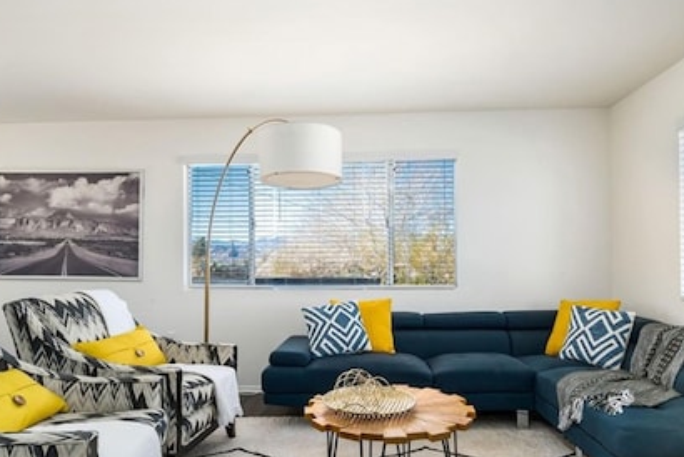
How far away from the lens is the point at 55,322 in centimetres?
266

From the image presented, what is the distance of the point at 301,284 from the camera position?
182 inches

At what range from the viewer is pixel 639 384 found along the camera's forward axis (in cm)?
279

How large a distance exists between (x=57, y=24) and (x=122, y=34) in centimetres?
35

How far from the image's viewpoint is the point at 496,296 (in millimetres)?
4471

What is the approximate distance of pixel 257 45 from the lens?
10.8 feet

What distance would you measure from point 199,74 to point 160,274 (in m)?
1.97

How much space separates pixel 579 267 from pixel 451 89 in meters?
1.99

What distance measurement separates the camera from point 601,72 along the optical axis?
12.2 ft

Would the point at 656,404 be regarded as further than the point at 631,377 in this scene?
No

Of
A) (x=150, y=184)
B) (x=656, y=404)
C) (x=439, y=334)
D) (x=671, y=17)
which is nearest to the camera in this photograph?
(x=656, y=404)

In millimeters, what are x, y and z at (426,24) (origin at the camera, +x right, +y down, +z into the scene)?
(496, -1184, 2993)

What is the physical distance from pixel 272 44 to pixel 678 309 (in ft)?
10.9

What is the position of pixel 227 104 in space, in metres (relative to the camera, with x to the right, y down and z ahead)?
(-0.98, -1.06, 4.39)

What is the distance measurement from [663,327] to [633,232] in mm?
1217

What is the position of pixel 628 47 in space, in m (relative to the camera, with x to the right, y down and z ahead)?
(1.88, -1.17, 3.32)

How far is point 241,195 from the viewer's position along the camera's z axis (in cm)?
479

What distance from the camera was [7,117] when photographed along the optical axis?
4.76 meters

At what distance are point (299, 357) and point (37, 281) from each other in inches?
116

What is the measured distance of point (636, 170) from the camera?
4.05 m

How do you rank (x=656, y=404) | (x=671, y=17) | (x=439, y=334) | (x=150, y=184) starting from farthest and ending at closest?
1. (x=150, y=184)
2. (x=439, y=334)
3. (x=671, y=17)
4. (x=656, y=404)

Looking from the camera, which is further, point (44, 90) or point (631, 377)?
point (44, 90)

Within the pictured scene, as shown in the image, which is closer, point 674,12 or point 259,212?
point 674,12
